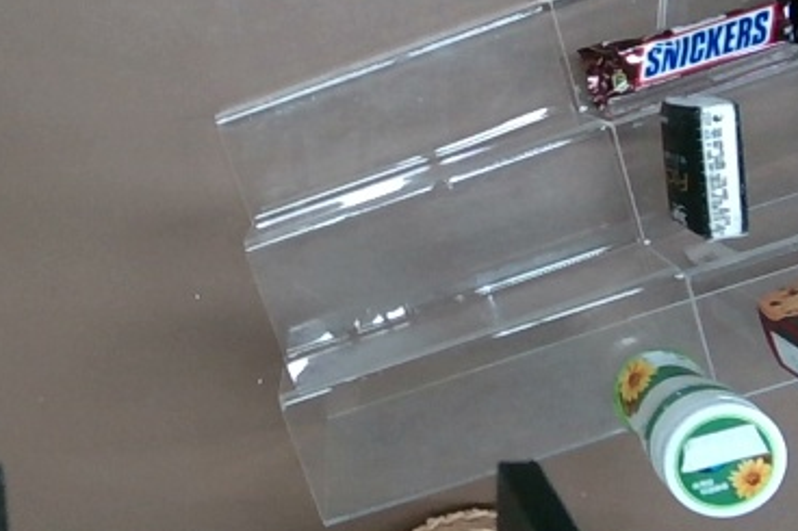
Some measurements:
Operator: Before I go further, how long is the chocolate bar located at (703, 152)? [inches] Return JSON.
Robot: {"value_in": 3.0}
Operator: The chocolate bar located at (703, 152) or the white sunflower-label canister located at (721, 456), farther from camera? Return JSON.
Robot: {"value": "chocolate bar"}
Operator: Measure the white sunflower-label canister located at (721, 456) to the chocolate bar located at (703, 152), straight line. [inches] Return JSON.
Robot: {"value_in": 6.6}
